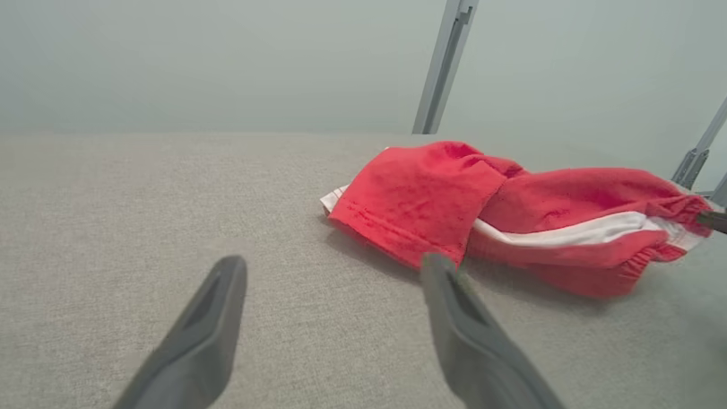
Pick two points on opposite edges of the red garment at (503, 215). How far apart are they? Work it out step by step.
True size ≈ 24.4 cm
Opposite edges: (338, 190), (693, 245)
Size in the image = √((693 − 338)² + (245 − 190)²) = 359 px
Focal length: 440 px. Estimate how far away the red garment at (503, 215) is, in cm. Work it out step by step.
Depth = focal length × true size / size in the image = 440 × 24.4 / 359 = 29.9 cm
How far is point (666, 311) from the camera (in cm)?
32.0
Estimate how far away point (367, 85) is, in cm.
80.4
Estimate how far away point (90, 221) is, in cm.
28.3
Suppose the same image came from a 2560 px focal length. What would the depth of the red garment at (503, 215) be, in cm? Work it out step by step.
Depth = focal length × true size / size in the image = 2560 × 24.4 / 359 = 174.0 cm
